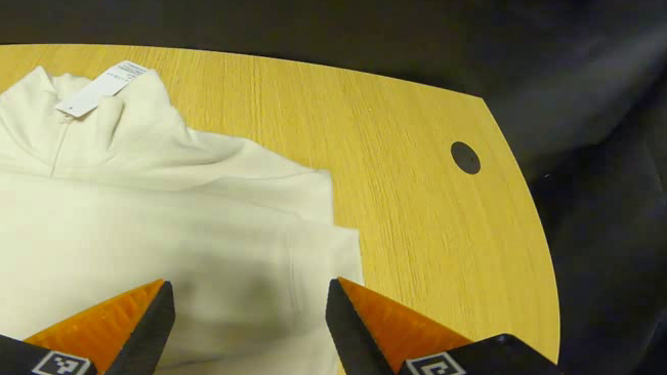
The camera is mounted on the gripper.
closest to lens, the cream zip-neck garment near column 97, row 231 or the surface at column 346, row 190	the cream zip-neck garment near column 97, row 231
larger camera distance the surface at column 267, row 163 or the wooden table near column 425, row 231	the wooden table near column 425, row 231
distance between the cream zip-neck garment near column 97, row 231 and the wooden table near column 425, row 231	33.6 centimeters
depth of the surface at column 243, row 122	34.0 centimeters
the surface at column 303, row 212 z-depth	30.9 centimeters
